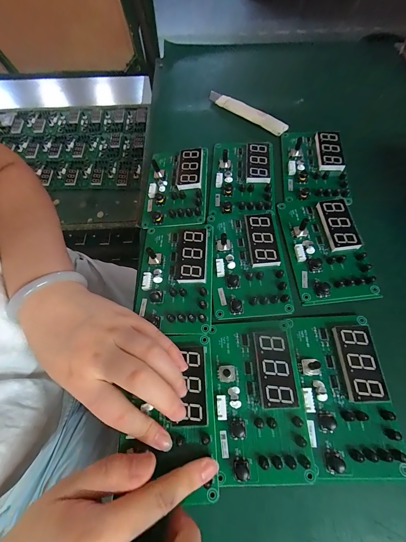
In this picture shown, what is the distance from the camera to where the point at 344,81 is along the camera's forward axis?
520 mm

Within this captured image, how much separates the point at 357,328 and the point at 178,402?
16.6cm

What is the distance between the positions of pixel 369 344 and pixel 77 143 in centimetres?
98.3

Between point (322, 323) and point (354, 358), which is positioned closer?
point (354, 358)

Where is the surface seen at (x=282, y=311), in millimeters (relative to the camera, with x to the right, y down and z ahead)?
(76, 38, 242)

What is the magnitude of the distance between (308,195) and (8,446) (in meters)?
0.375

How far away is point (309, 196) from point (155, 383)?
0.855 ft

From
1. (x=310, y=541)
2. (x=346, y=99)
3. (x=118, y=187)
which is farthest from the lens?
(x=118, y=187)

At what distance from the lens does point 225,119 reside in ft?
1.247

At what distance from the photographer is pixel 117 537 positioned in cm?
13.9

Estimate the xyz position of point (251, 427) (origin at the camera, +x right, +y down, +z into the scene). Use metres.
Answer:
(0.039, 0.126, 0.202)

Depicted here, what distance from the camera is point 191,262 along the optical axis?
25.5 centimetres

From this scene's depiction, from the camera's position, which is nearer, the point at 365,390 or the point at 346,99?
the point at 365,390

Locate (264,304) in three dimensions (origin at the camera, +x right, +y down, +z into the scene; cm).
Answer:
(6.0, 3.2, 24.5)

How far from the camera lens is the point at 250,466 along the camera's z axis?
0.194 meters

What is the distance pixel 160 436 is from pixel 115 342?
79 millimetres

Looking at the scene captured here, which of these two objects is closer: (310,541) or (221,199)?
(221,199)

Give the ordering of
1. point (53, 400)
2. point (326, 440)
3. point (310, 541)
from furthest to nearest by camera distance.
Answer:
point (310, 541) > point (53, 400) > point (326, 440)

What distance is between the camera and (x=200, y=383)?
20.9cm

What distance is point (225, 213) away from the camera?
291 mm

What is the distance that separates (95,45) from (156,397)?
97.3 cm

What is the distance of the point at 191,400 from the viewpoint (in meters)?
0.204

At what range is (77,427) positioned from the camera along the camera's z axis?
37.3cm
